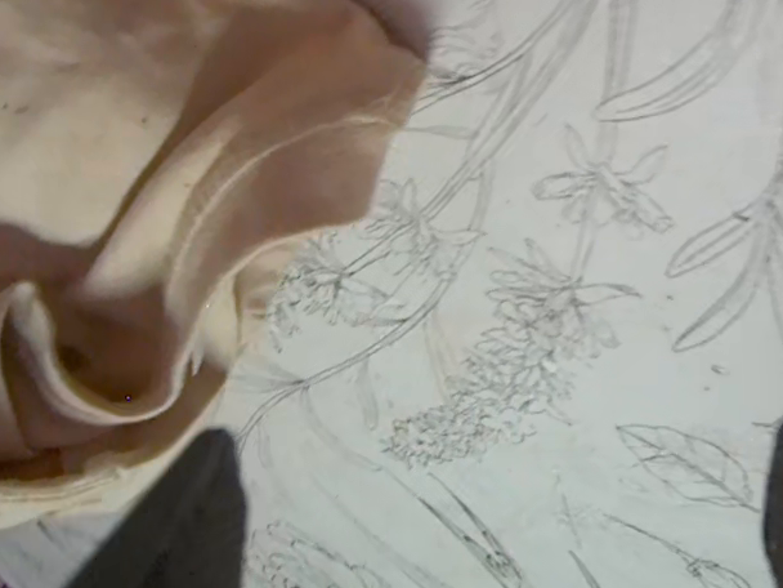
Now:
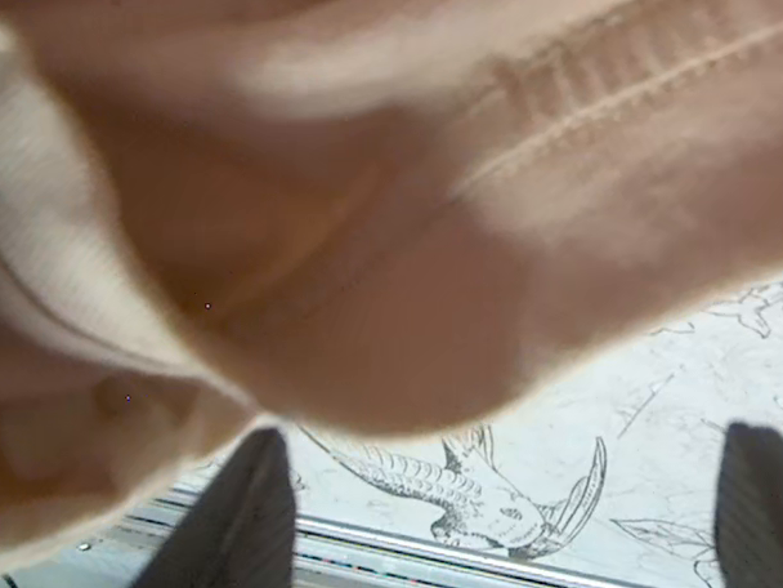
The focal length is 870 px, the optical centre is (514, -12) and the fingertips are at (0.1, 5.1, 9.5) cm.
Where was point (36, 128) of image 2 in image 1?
[39, 318]
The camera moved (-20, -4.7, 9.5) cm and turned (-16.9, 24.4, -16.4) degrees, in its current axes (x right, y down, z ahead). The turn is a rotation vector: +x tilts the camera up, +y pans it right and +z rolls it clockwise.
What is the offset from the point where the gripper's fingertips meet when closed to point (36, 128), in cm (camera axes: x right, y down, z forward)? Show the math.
In image 1: (39, 318)
Lens distortion: small
Without the rotation = (39, 318) rotated by (16.9, -24.4, 16.4) degrees = (-663, -138)
Disparity in x = -663 - 36 = -699 px
Pixels from centre = -663 - 514 = -1177 px
Depth = (focal length * move right - pixels from centre * move ahead) / disparity = (870 * (-20) - (-1177) * 9.5) / (-699) = (-17400 - (-11181.5)) / (-699) = -6218.5 / (-699) = 8.9 cm
Right of the camera = (x - centre x) * depth / focal length = (36 - 514) * 8.9 / 870 = -4.9 cm
Down from the camera = (y - centre y) * depth / focal length = (128 - (-12)) * 8.9 / 870 = 1.4 cm
From the fingertips = (right, down, depth) - fingertips = (-4.9, 1.4, 8.9) - (0.1, 5.1, 9.5) = (-5.0, -3.7, -0.6) cm
Between the fingers? no
